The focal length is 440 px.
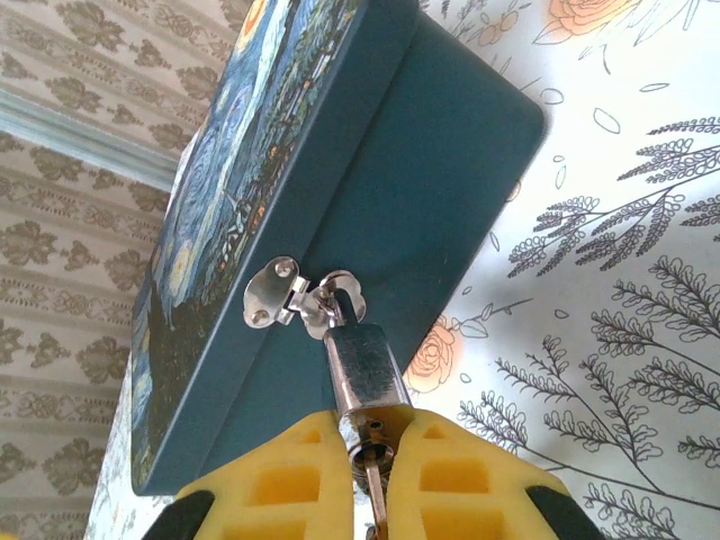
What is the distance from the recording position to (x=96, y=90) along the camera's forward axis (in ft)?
1.983

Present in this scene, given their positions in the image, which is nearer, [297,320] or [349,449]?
[349,449]

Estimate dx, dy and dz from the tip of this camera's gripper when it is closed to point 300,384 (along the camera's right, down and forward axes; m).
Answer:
(-0.021, 0.002, 0.049)

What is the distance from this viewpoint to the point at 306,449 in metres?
0.075

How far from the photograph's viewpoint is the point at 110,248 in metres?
0.682

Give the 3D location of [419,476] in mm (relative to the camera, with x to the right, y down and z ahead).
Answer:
(9, 32, 67)

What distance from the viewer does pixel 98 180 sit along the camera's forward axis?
0.698m

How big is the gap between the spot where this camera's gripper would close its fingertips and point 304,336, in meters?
0.047

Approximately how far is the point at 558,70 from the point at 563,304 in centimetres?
8.2

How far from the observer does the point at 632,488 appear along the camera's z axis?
98mm

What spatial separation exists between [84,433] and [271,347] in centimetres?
61.7

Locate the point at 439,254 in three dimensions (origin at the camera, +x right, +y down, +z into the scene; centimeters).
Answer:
(2.5, -0.5, 14.4)

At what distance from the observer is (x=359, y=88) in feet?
0.345

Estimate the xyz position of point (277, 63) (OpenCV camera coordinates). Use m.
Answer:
(-0.028, -0.066, 0.140)

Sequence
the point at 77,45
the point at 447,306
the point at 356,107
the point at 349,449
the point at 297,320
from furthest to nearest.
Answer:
the point at 77,45
the point at 447,306
the point at 297,320
the point at 356,107
the point at 349,449

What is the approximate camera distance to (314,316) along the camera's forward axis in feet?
0.401

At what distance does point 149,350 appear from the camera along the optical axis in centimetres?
18.7

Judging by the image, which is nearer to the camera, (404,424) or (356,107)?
(404,424)

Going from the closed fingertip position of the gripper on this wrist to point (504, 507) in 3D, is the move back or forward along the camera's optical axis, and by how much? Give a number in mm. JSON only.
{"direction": "back", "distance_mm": 35}

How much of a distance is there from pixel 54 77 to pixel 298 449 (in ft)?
2.343

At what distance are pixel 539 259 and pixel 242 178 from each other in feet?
0.312

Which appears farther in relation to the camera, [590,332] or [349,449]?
[590,332]

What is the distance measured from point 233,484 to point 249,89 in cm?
14.1

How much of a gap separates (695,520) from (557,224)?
7.8 cm

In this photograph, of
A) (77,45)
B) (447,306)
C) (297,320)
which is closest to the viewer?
(297,320)

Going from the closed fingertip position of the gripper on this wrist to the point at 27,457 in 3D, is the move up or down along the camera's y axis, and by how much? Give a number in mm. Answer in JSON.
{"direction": "down", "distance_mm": 203}

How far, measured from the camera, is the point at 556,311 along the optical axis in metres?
0.125
